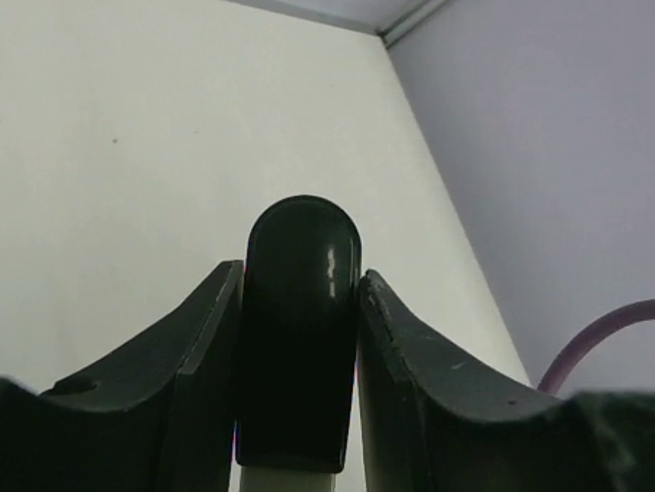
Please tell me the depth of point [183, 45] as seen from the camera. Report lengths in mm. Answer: 494 millimeters.
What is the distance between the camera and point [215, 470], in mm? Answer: Close to 108 millimeters.
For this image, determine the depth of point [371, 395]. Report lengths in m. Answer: About 0.118 meters from the camera.
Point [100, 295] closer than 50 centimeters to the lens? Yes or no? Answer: Yes
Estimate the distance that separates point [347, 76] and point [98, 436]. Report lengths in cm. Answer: Best guess: 66.3 centimeters.
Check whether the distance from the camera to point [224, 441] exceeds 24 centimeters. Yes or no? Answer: No
